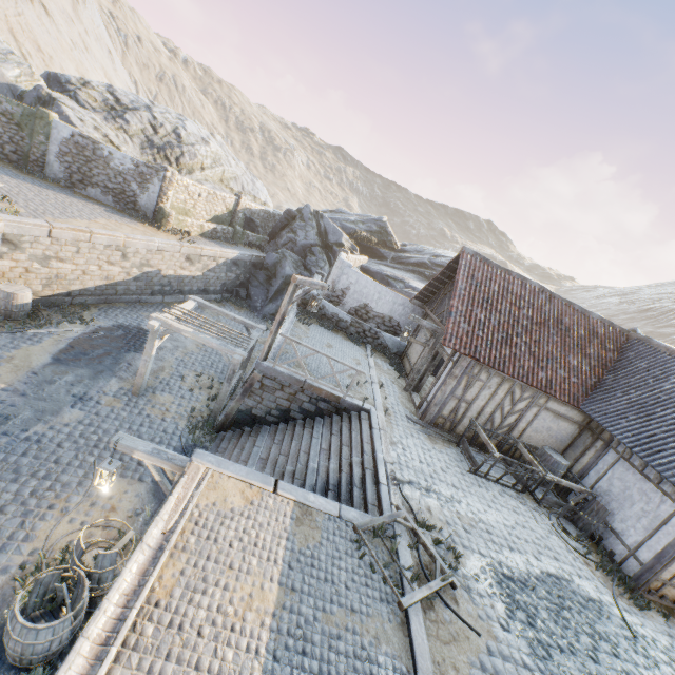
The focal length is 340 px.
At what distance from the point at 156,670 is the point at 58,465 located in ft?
22.8

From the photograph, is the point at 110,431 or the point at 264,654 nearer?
the point at 264,654

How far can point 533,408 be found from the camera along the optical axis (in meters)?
11.7

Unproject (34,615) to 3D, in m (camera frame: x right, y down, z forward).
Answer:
(-5.38, 4.93, 5.98)

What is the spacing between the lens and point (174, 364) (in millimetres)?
14305

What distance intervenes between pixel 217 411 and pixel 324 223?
19.0 meters

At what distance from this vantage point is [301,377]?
11055 millimetres

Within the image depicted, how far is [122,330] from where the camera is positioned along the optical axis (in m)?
14.8

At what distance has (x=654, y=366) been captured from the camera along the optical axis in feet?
38.2

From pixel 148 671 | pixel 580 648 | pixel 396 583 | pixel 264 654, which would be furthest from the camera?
pixel 580 648

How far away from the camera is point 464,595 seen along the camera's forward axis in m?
6.33

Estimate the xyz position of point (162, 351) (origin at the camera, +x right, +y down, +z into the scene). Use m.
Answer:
(-7.62, 0.62, 14.74)

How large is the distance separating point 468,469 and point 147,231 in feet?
61.1

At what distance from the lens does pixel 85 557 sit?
7.05 meters

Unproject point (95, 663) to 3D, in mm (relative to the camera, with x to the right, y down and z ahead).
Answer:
(-2509, 3383, 3498)

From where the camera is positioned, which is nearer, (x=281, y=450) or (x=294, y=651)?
(x=294, y=651)

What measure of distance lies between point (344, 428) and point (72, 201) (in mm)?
17441

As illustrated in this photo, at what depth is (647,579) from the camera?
862 centimetres

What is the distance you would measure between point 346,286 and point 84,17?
84.4m

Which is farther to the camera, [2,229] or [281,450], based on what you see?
[2,229]

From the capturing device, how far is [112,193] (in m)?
18.9

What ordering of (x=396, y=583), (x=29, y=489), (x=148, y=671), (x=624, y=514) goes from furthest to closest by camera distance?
(x=624, y=514) → (x=29, y=489) → (x=396, y=583) → (x=148, y=671)

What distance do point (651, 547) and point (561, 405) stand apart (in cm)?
425
